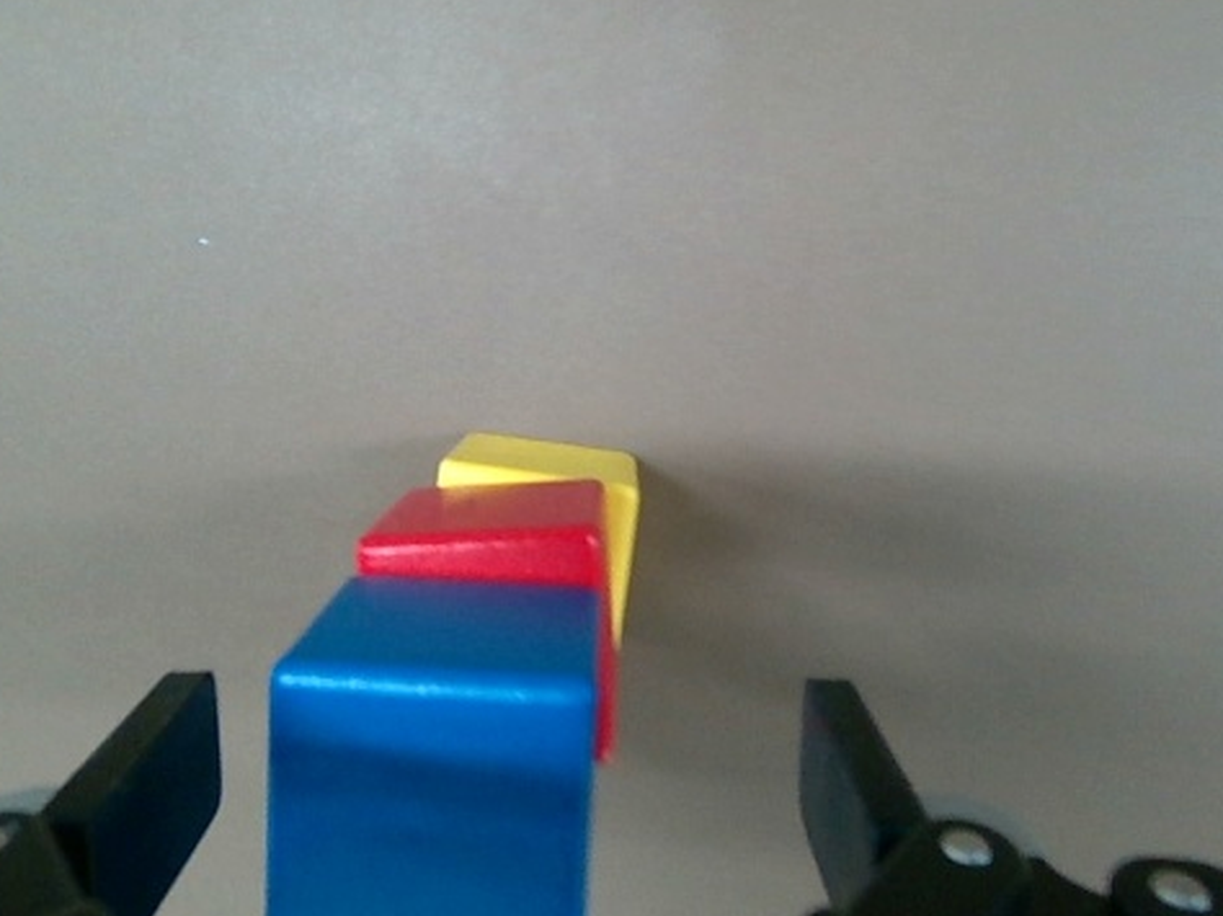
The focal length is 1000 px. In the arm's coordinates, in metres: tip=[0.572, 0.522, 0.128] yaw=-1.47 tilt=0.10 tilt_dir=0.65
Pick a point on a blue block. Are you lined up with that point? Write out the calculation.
Blue block: at (434, 705)
Where the gripper would land: (521, 705)
Error right in the picture ≈ -0.010 m
Error up in the picture ≈ 0.006 m
Picture right, in the arm's axes = (cos(yaw), sin(yaw)) = (cos(-1.47), sin(-1.47)) = (0.101, -0.995)
Picture up, in the arm's axes = (-sin(yaw), cos(yaw)) = (0.995, 0.101)
Move = error right × picture right + error up × picture up = -0.010 × (0.101, -0.995) + 0.006 × (0.995, 0.101) = (0.005, 0.011) m
Target = tip + move = (0.572, 0.522) + (0.005, 0.011) = (0.577, 0.533) m
Distance to move = √(0.005² + 0.011²) = 0.012 m
Lined up (within 0.02 m)? 0.012 < 0.02, so yes
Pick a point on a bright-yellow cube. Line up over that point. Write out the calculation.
Bright-yellow cube: at (486, 455)
Where the gripper would land: (521, 705)
Error right in the picture ≈ -0.020 m
Error up in the picture ≈ 0.026 m
Picture right, in the arm's axes = (cos(yaw), sin(yaw)) = (cos(-1.47), sin(-1.47)) = (0.101, -0.995)
Picture up, in the arm's axes = (-sin(yaw), cos(yaw)) = (0.995, 0.101)
Move = error right × picture right + error up × picture up = -0.020 × (0.101, -0.995) + 0.026 × (0.995, 0.101) = (0.024, 0.023) m
Target = tip + move = (0.572, 0.522) + (0.024, 0.023) = (0.596, 0.545) m
Distance to move = √(0.024² + 0.023²) = 0.033 m
Already lined up (within 0.02 m)? 0.033 ≥ 0.02, so no
